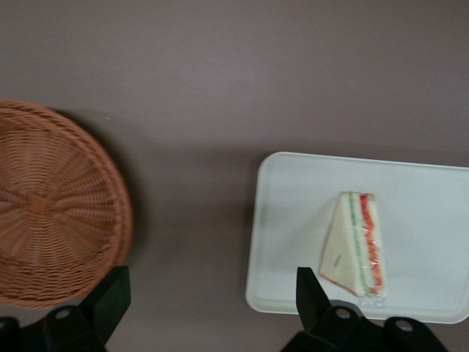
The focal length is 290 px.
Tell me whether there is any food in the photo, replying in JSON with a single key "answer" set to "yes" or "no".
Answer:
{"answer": "yes"}
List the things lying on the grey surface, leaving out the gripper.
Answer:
wicker basket, white tray, wrapped sandwich
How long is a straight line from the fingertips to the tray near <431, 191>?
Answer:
405 mm
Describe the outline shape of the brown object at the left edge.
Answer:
round, partly cut off
